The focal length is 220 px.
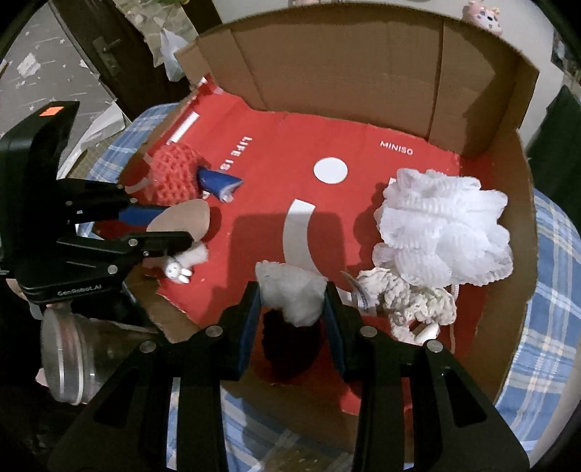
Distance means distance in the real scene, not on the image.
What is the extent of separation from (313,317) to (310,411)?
65mm

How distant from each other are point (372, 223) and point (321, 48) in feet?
0.56

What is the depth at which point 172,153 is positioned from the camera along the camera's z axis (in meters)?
0.19

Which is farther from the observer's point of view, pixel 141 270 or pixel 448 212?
pixel 141 270

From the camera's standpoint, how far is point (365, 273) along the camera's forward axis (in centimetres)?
12.6

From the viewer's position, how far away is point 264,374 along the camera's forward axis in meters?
0.13

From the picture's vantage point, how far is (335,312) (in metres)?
0.09

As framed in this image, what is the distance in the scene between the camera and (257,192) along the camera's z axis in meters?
0.21

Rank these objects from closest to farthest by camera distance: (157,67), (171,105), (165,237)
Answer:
(165,237), (171,105), (157,67)

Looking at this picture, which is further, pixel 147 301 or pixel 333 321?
pixel 147 301

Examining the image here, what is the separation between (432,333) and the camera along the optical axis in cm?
11.1

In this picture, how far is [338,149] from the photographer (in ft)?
0.70

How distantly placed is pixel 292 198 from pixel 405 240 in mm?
117

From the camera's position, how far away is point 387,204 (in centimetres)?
12.7

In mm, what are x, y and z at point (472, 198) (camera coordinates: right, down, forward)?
(98, -18, 89)

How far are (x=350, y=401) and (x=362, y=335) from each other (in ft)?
0.30

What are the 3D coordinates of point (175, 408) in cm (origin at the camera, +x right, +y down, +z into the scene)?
(-10.5, 16.4, 13.8)

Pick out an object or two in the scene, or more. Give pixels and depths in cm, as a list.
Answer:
- small white bunny charm (178, 272): 17.6 cm
- white fluffy wad (291, 293): 11.1 cm
